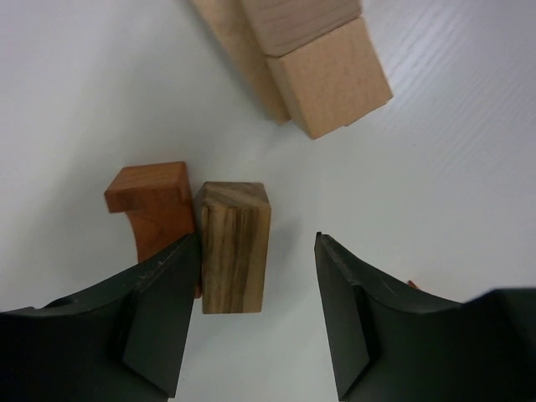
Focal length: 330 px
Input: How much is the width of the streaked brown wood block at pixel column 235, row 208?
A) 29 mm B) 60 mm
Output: A) 29 mm
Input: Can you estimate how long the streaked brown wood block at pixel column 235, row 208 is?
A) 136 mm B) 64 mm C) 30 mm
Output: B) 64 mm
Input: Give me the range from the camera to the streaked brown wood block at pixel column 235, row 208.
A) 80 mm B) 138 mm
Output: B) 138 mm
